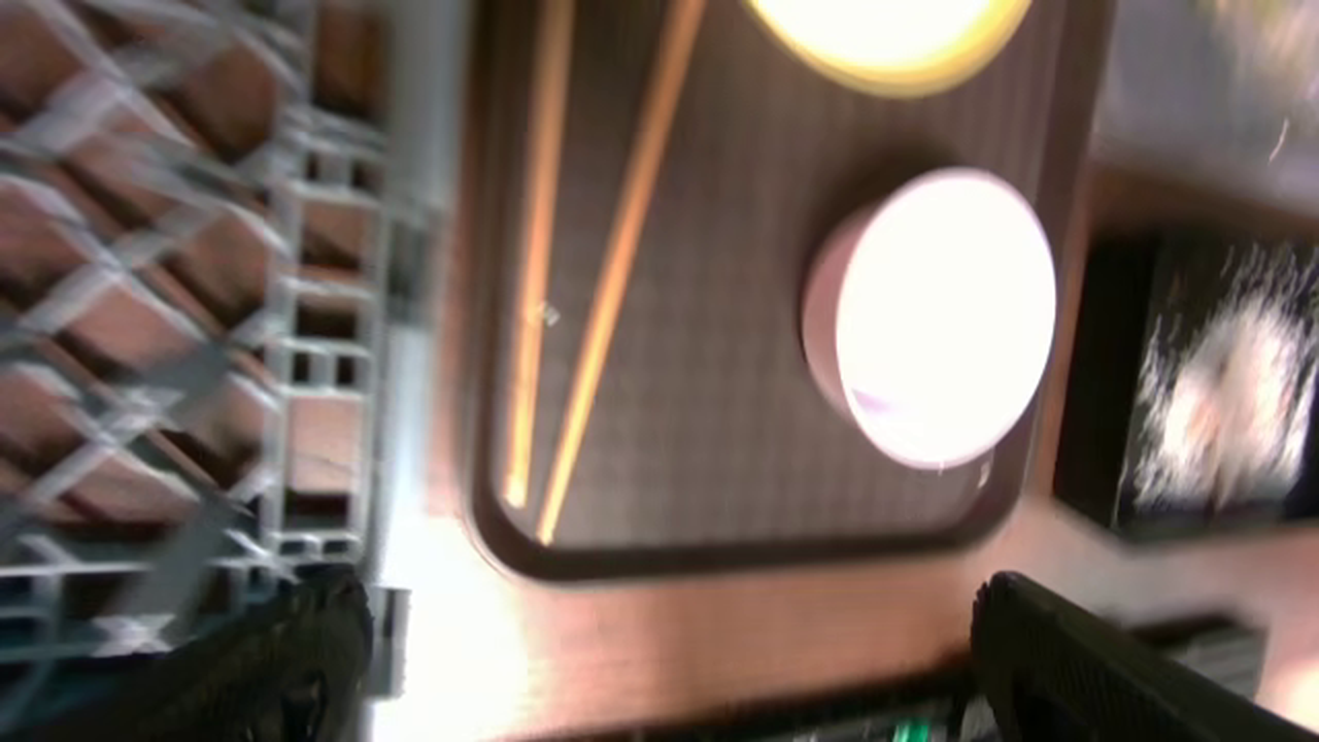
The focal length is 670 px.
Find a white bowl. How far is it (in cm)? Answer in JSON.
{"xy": [928, 306], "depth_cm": 33.4}
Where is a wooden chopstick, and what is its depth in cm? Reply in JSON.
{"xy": [602, 332], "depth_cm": 27.6}
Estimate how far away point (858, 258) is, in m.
0.286
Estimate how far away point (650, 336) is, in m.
0.284
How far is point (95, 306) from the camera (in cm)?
21.3
